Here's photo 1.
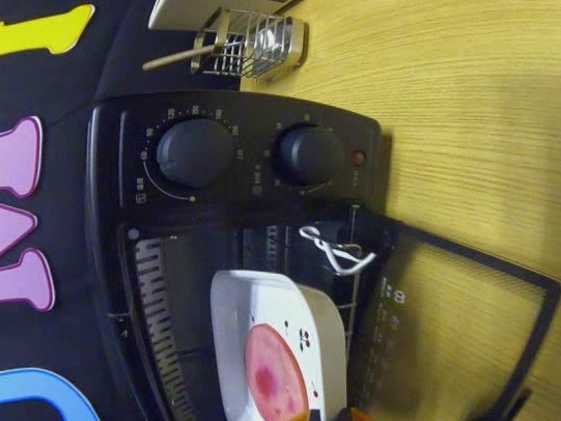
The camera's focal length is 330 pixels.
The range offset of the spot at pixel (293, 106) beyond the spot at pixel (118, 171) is 1.6 inches.
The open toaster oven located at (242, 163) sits 6.9 inches from the camera.
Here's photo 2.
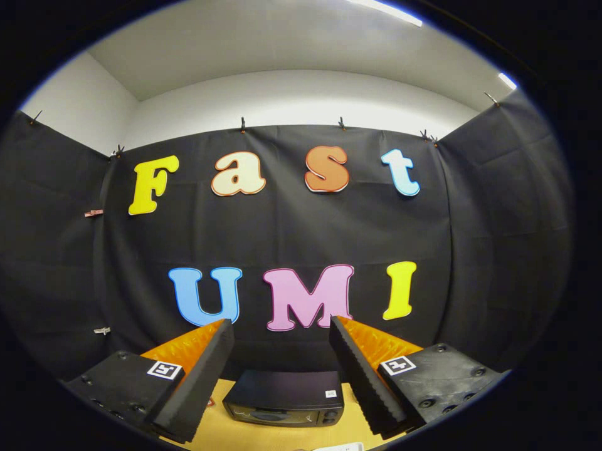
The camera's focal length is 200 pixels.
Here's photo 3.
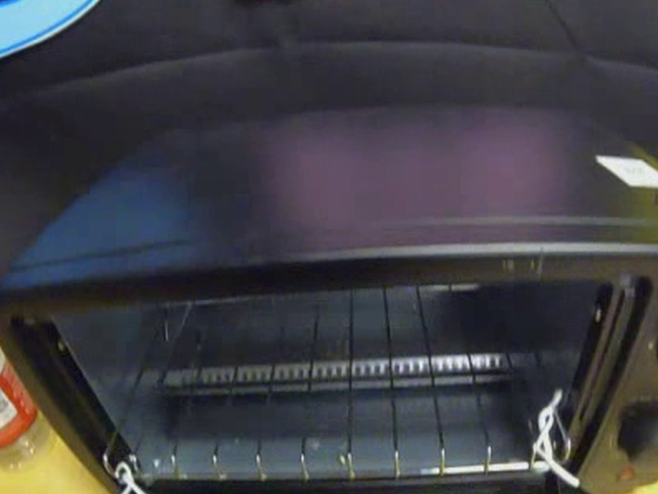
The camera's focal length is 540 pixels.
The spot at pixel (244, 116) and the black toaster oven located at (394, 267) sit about 19.1 inches from each other.
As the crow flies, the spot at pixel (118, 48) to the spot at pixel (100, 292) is 19.4 inches.
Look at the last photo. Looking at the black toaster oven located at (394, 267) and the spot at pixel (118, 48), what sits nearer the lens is the black toaster oven located at (394, 267).
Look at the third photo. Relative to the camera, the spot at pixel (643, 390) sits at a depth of 8.1 inches.
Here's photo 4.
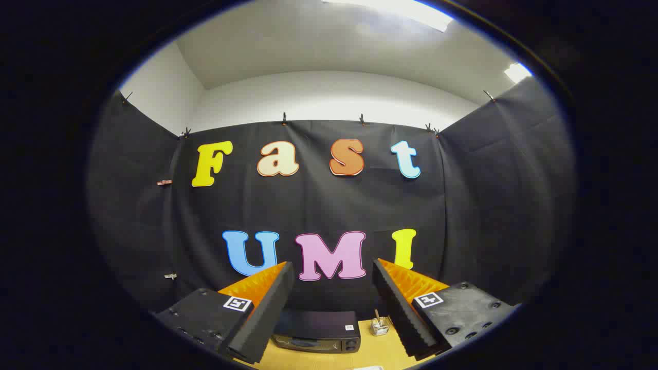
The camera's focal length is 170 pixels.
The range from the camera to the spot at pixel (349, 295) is 27.2 inches.
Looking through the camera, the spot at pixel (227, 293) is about 2.6 inches away.
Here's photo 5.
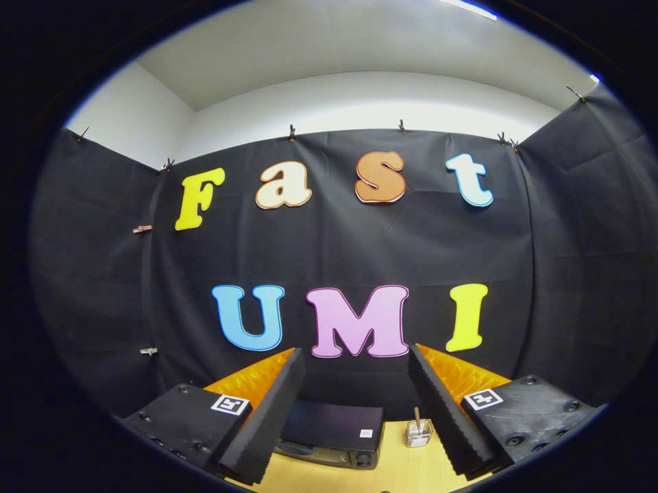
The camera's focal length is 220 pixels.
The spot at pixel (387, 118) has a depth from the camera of 35.4 inches.
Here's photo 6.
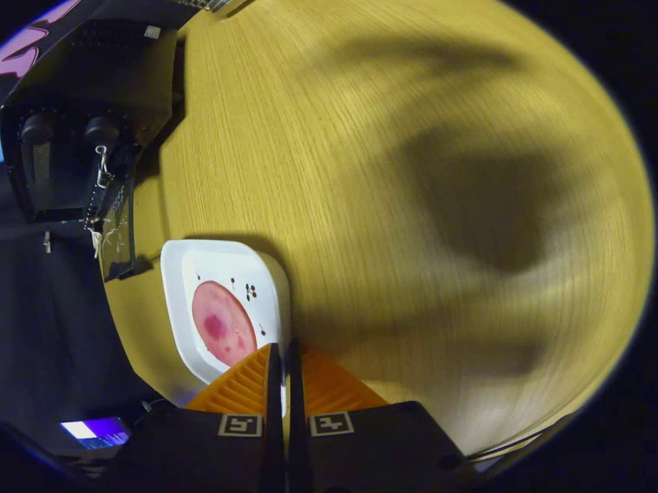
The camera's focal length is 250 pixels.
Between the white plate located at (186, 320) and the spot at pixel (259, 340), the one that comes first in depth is the spot at pixel (259, 340).
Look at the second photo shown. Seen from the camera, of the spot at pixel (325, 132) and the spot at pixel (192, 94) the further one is the spot at pixel (192, 94).
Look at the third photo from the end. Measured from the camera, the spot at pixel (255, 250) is 27.8 inches away.
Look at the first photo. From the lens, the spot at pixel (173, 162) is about 5.8 inches away.
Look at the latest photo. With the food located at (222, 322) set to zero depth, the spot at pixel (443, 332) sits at -2.6 inches.
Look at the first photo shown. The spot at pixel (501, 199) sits 6.8 inches from the camera.
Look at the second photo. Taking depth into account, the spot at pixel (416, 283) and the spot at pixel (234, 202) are 33.8 inches apart.
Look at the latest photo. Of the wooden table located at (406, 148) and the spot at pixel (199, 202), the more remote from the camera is the spot at pixel (199, 202).
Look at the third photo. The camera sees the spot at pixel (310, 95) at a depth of 23.6 inches.
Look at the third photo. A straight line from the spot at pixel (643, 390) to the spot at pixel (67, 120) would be 25.5 inches long.
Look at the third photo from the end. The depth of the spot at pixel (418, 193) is 33.1 inches.
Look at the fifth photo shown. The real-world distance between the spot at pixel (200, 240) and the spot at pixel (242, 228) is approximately 9.7 inches.
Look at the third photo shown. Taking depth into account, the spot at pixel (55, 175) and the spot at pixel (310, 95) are 13.0 inches apart.
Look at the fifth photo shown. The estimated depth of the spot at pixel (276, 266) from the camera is 31.0 inches.
